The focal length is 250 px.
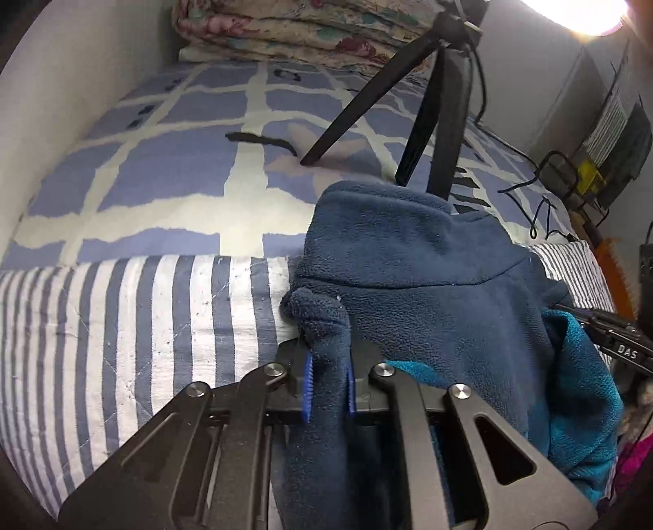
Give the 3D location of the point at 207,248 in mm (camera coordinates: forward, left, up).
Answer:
(136, 72, 6)

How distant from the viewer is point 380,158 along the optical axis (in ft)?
0.826

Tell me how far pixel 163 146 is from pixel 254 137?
0.096 m

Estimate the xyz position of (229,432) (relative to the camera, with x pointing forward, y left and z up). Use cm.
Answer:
(4.8, 2.5, -4.4)

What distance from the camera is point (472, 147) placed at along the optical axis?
1.338 feet

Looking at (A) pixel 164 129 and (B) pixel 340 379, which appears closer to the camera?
(B) pixel 340 379

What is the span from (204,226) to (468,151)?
44.9cm

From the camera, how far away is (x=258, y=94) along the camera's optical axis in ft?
0.984

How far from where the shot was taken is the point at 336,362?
8.5 cm

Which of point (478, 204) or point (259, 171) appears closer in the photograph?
point (259, 171)

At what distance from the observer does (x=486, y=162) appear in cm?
38.0

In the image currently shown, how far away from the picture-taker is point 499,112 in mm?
1202

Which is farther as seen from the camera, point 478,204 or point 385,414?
point 478,204

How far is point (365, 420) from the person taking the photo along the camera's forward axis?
0.064 m

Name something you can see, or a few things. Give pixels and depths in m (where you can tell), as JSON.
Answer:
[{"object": "dark blue fleece garment", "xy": [429, 261], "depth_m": 0.131}, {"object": "black tripod", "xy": [441, 102]}, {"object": "blue checked bedspread", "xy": [172, 163], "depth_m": 0.180}, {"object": "striped blue-white quilt", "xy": [123, 326], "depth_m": 0.094}]

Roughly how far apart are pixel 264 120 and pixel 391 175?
15.7cm

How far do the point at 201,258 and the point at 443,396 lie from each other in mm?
134

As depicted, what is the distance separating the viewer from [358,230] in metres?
0.132
